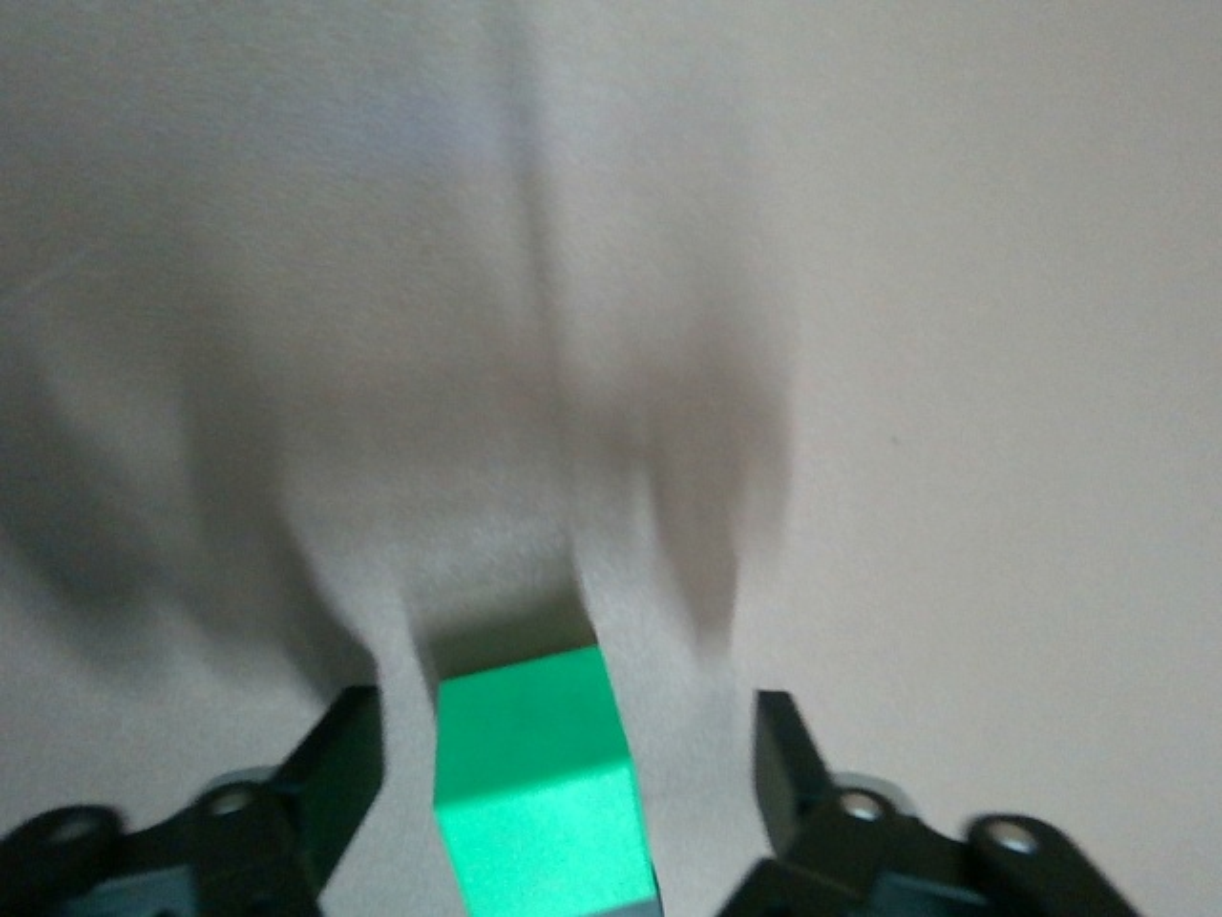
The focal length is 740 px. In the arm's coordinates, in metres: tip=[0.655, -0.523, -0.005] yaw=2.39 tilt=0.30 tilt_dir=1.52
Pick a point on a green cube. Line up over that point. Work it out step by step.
Green cube: at (537, 784)
Where the gripper would land: (570, 746)
Gap right in the picture: about -0.009 m
Gap up in the picture: about 0.022 m (measured parallel to the ground, though from here the point appears below the landing spot)
Picture right, in the arm's axes = (cos(yaw), sin(yaw)) = (cos(2.39), sin(2.39)) = (-0.731, 0.683)
Picture up, in the arm's axes = (-sin(yaw), cos(yaw)) = (-0.683, -0.731)
Move = gap right * picture right + gap up * picture up = -0.009 * (-0.731, 0.683) + 0.022 * (-0.683, -0.731) = (-0.008, -0.022) m
New position = tip + move = (0.655, -0.523) + (-0.008, -0.022) = (0.647, -0.545) m
Distance to move = sqrt((-0.008)^2 + (-0.022)^2) = 0.023 m
Lined up before moving (within 0.02 m)? 0.023 >= 0.02, so no
